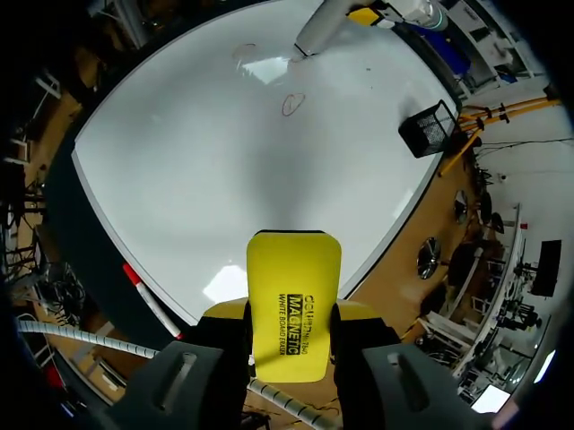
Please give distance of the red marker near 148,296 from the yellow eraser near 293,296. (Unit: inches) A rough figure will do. 10 inches
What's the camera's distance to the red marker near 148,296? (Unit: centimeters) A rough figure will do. 21 centimeters
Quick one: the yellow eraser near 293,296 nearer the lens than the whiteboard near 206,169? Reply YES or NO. YES
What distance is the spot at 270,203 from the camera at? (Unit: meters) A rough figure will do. 0.25 meters
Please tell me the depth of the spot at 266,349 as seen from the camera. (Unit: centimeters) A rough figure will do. 9 centimeters
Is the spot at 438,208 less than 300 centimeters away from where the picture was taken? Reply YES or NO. YES
